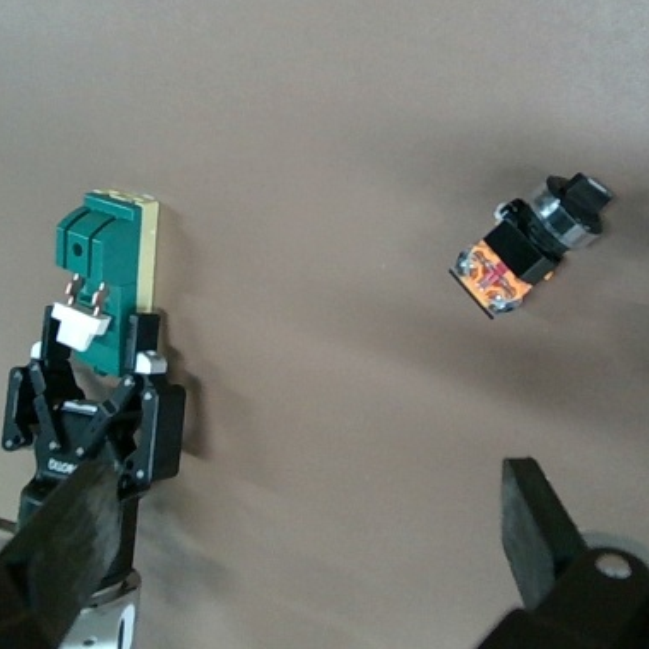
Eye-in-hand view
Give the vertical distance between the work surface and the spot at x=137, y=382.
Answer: approx. 1.3 inches
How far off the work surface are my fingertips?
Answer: approx. 8.0 inches
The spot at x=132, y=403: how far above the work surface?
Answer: approx. 1.4 inches
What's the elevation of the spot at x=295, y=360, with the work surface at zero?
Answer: approx. 0.0 inches
